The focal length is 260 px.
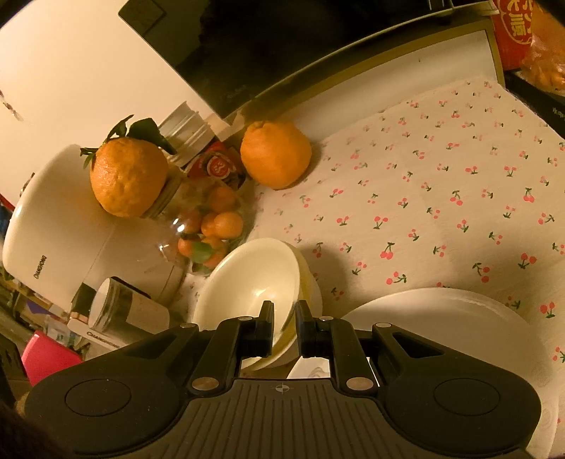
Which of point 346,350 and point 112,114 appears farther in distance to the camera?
point 112,114

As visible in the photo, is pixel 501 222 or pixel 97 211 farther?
pixel 97 211

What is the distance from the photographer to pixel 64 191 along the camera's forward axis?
10.26 inches

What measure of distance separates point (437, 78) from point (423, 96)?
0.163ft

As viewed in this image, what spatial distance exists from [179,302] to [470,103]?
50.4 cm

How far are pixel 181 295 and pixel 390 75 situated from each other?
1.512 ft

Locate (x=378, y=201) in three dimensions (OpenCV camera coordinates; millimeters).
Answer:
(99, -46, 262)

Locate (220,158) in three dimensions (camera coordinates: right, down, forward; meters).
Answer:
(-0.096, -0.131, 0.380)

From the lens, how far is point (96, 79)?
14.64 inches

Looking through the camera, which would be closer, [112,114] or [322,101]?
[322,101]

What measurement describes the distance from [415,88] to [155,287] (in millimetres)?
498

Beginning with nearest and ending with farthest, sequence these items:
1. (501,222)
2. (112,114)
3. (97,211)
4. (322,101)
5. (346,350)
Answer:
(346,350)
(501,222)
(97,211)
(322,101)
(112,114)

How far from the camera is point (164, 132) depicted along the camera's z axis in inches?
12.81

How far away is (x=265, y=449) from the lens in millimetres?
37

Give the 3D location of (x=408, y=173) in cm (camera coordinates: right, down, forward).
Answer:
(13.4, -7.6, 25.5)

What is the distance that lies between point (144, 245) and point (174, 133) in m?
0.168

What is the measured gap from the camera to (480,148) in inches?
8.34

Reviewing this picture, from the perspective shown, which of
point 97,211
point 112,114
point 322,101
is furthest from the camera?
point 112,114

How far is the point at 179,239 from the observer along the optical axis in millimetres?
363

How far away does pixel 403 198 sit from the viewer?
0.243 metres

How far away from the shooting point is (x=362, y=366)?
0.206 feet

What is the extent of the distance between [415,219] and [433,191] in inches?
1.47

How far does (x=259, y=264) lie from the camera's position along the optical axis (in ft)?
0.705
